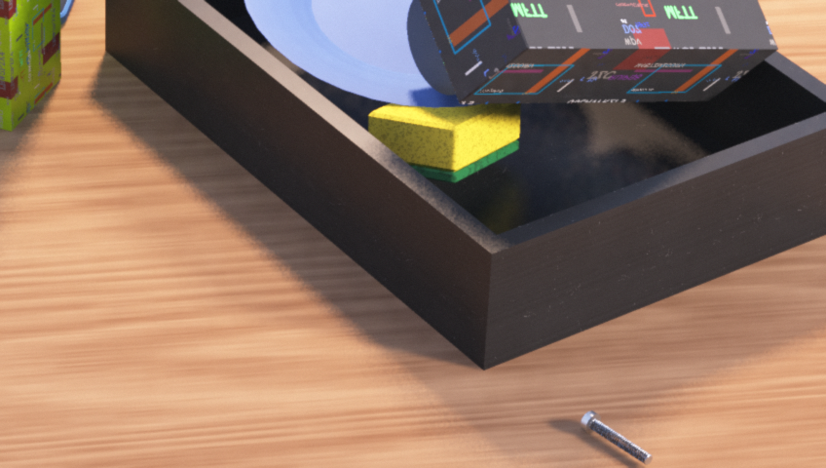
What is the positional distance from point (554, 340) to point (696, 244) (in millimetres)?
100

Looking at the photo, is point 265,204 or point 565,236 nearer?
point 565,236

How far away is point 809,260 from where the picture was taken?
1982 mm

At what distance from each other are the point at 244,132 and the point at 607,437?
317 millimetres

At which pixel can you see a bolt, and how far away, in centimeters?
(596, 425), 183.5 centimeters

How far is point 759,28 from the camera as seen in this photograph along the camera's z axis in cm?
198.9

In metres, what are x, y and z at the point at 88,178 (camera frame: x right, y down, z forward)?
(-0.184, -0.031, 2.017)

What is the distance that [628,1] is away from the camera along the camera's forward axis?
1927 millimetres

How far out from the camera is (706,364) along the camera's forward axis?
1.897 m

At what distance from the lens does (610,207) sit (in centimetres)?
188.2

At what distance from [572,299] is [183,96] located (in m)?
0.299

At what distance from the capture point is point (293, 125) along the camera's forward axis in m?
1.971

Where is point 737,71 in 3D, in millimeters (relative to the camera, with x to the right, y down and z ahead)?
(183, -91, 2002)

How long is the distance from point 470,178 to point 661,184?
0.162m

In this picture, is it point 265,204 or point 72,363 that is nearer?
point 72,363

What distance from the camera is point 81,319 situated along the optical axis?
75.00 inches

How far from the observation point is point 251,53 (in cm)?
199.4

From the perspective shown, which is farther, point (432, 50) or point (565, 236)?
point (432, 50)
